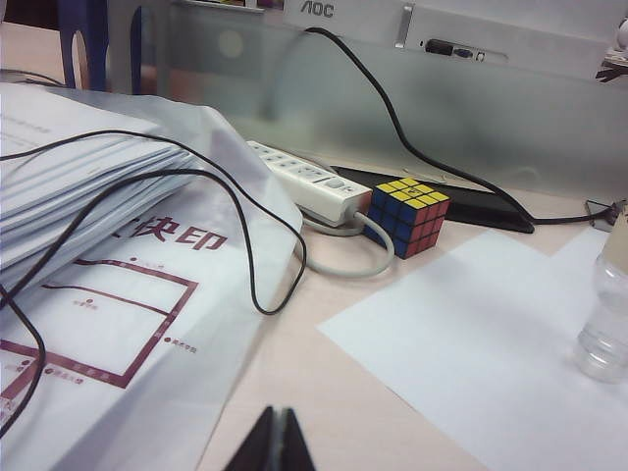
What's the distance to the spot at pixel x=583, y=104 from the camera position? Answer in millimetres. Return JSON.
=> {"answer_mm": 609}
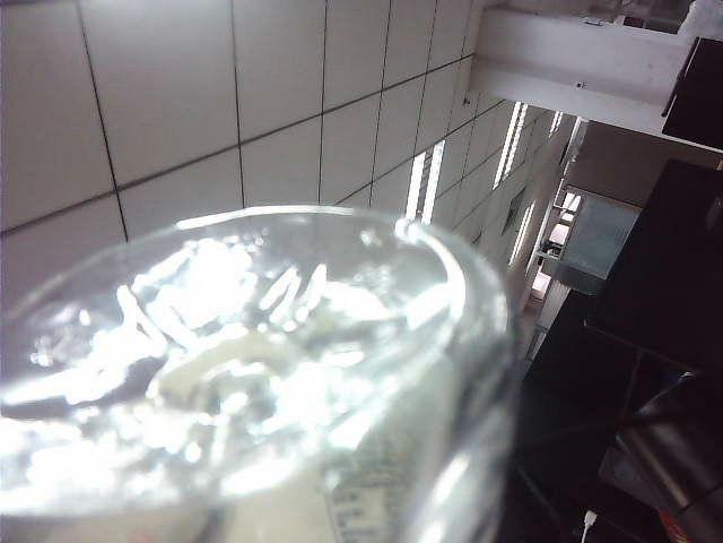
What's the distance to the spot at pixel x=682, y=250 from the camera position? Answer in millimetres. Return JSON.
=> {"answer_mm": 1293}
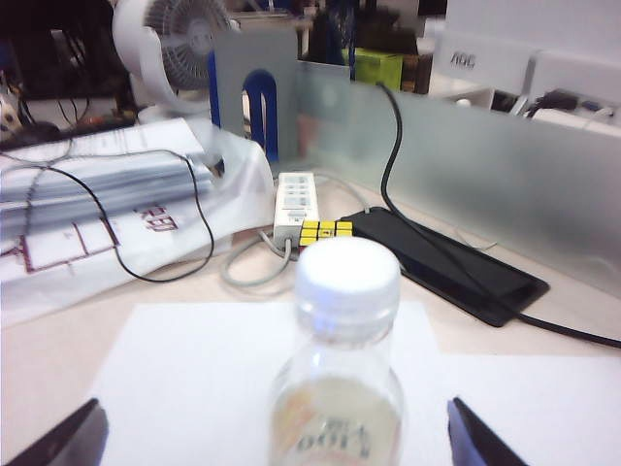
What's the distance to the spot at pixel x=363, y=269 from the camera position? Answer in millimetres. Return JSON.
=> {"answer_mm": 162}
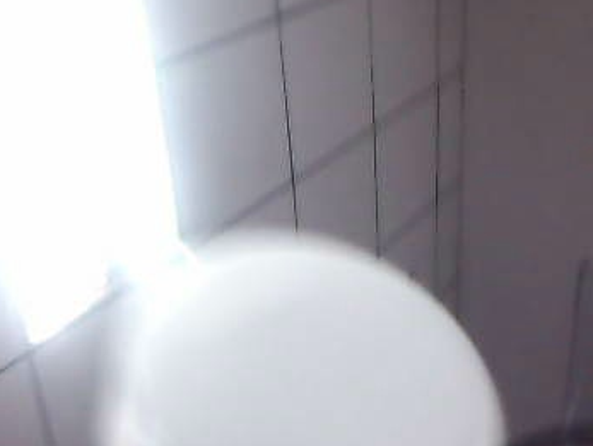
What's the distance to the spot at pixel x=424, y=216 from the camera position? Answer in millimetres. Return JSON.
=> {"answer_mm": 3710}
